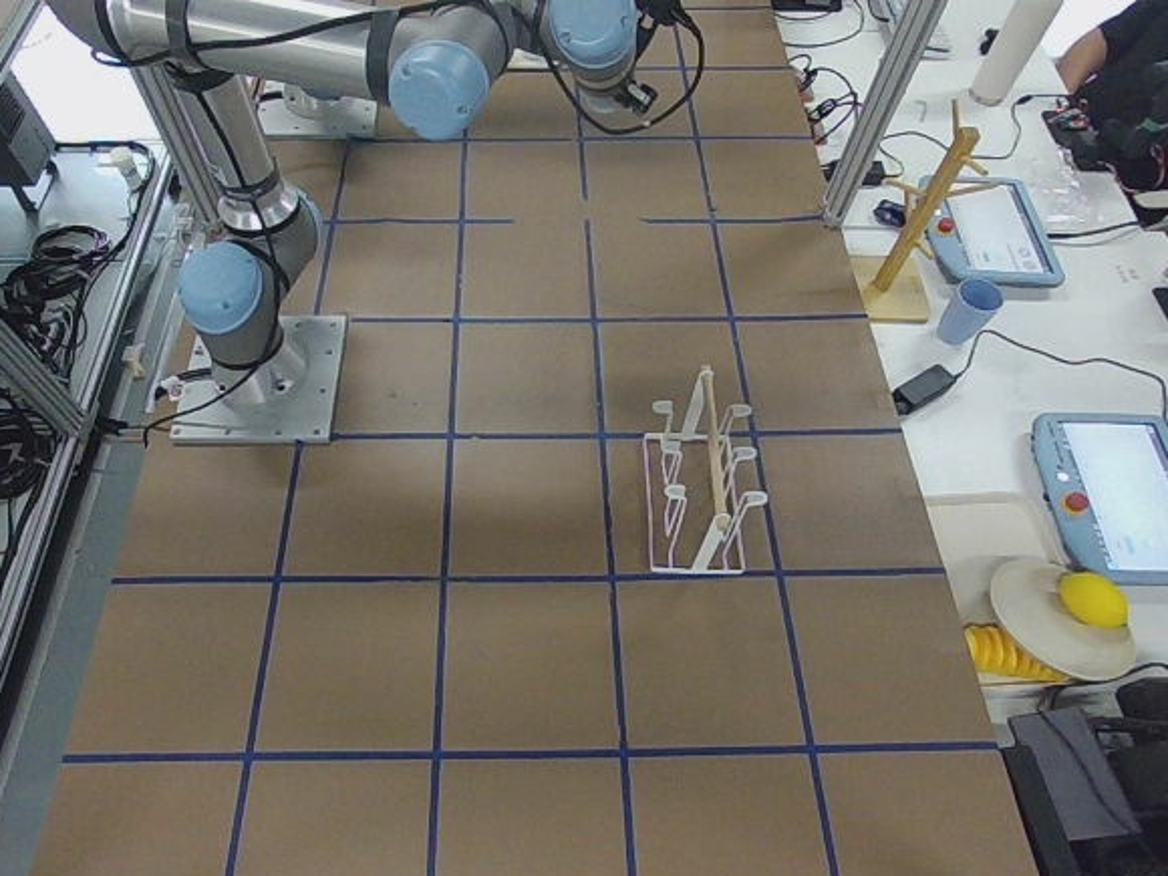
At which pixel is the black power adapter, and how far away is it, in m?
(937, 379), 1.304 m
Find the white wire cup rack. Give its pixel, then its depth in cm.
(697, 504), 111.5 cm
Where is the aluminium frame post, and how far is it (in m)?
(913, 41), 1.100 m
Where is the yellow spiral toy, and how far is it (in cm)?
(991, 651), 104.2 cm
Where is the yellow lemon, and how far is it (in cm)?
(1092, 597), 104.2 cm
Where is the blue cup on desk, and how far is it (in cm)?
(975, 301), 130.8 cm
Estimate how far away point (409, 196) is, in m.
1.451
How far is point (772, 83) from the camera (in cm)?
162.9
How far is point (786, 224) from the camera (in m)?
1.407
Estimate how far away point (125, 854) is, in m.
0.889
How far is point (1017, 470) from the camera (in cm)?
122.7
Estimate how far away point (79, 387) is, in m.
2.028
